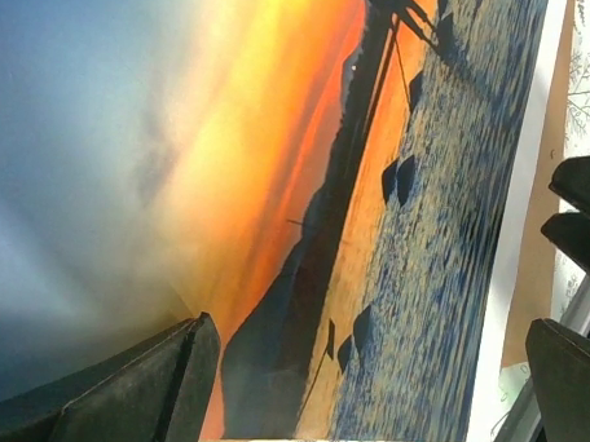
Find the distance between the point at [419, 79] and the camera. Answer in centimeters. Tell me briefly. The point at [419, 79] appears at a camera distance of 21.2 cm.
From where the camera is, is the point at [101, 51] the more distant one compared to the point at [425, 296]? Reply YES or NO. NO.
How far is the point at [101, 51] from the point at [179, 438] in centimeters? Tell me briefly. The real-world distance between the point at [101, 51] and the point at [179, 438] is approximately 9.0 cm.
